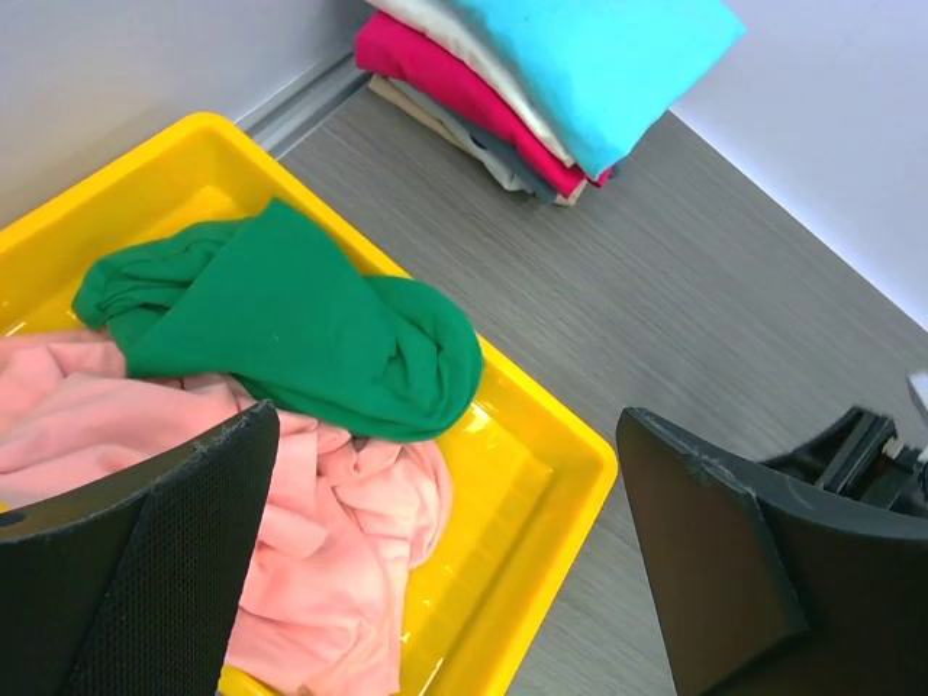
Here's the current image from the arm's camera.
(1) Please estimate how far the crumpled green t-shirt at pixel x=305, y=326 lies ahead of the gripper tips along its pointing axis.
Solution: 14.6 centimetres along the approach axis.
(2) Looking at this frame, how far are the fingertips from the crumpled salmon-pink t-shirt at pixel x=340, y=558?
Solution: roughly 20.5 centimetres
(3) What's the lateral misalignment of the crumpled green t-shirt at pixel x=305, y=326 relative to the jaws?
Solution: Should be 9.0 centimetres left.
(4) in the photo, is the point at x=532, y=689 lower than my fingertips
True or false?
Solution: True.
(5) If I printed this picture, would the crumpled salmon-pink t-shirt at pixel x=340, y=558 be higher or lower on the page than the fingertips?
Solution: In the picture, the crumpled salmon-pink t-shirt at pixel x=340, y=558 appears lower than the fingertips.
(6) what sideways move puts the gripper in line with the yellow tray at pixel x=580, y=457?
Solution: My estimate is 8.5 centimetres right.
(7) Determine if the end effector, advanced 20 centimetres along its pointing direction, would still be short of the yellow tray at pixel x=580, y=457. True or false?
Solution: false
